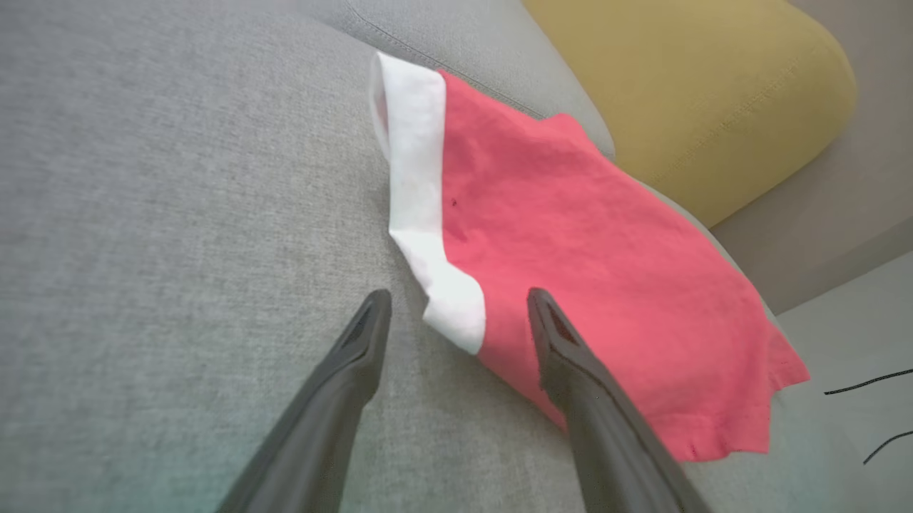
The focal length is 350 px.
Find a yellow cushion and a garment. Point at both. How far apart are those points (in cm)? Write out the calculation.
Yellow cushion: at (717, 80), depth ~ 57.8 cm
Garment: at (521, 214), depth ~ 14.6 cm
Offset in the image plane ~ 52.0 cm
Depth offset = 57.8 - 14.6 = 43.2 cm
Total distance = sqrt(offset in the image plane**2 + depth offset**2) = sqrt(52.0**2 + 43.2**2) = 67.6 cm
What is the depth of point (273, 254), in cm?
11.0
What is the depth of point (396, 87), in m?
0.122
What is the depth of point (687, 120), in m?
0.611
